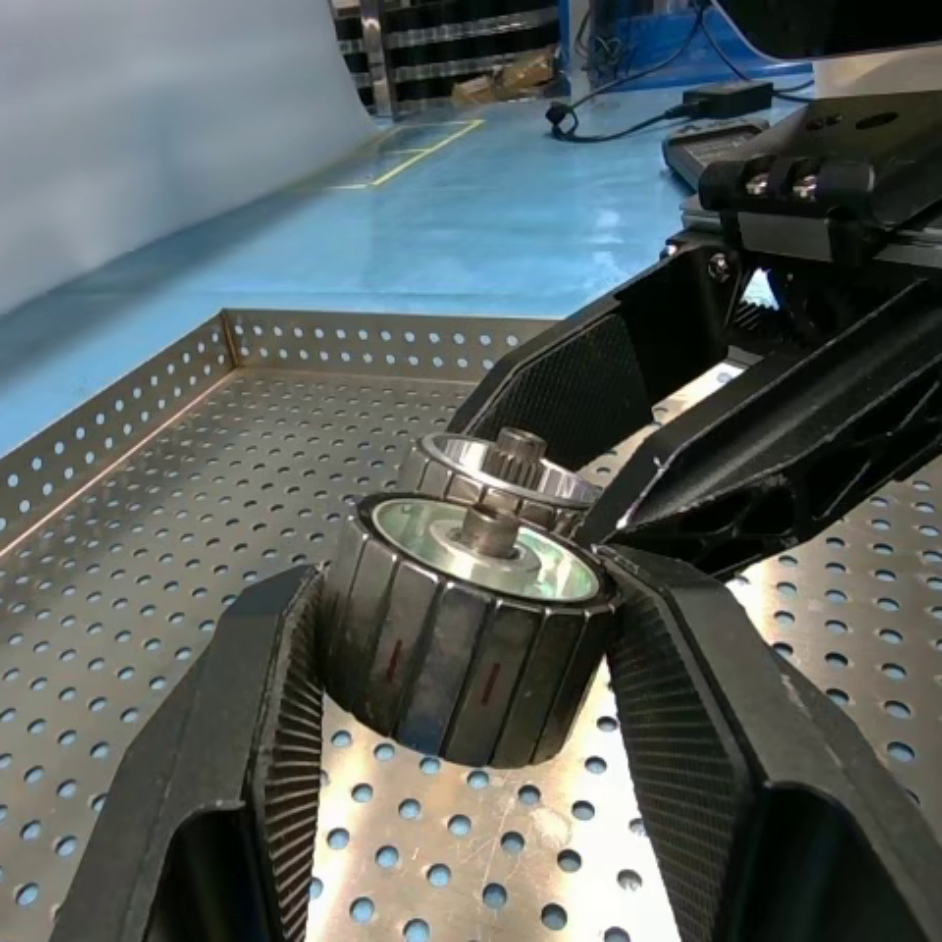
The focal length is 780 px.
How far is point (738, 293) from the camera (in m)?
0.15
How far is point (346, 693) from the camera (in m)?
0.09
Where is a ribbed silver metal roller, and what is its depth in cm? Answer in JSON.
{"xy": [466, 627], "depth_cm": 8.1}
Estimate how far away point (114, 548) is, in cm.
34.5
